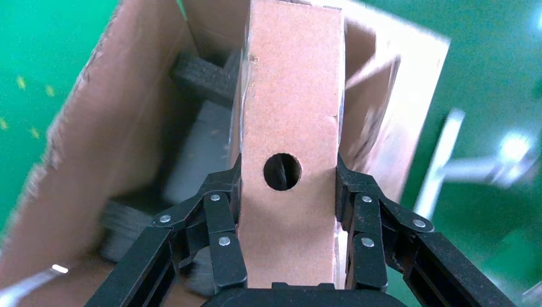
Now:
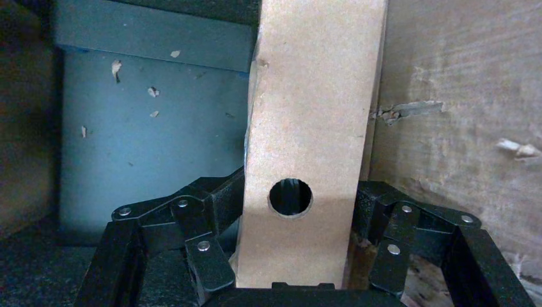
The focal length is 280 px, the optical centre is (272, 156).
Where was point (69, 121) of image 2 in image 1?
[196, 147]
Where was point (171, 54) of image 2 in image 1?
hidden
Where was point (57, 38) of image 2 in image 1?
[207, 112]
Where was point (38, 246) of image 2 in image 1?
[162, 198]
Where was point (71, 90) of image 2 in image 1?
[202, 134]
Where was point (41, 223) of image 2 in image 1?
[165, 189]
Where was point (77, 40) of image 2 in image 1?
[214, 115]
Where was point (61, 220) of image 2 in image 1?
[173, 190]
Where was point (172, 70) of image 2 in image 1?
hidden
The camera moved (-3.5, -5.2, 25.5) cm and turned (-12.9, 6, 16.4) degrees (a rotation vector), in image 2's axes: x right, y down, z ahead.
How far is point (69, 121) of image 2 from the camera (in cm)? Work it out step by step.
Match in image 1: (196, 147)
Lens distortion: small
Corrected for the turn = (196, 147) rotated by (12.9, -6, -16.4) degrees = (153, 110)
Parallax in x = 153 − 69 = 84 px
Pixels from centre = 153 − 272 = -119 px
Depth = (focal length × move right − pixels from centre × move ahead) / parallax = (280 × (-3.5) − (-119) × 25.5) / 84 = (-980 − (-3034.5)) / 84 = 2054.5 / 84 = 24.5 cm
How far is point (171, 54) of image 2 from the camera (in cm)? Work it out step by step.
Match in image 1: hidden, so can't triangulate
Depth ≈ 23.7 cm
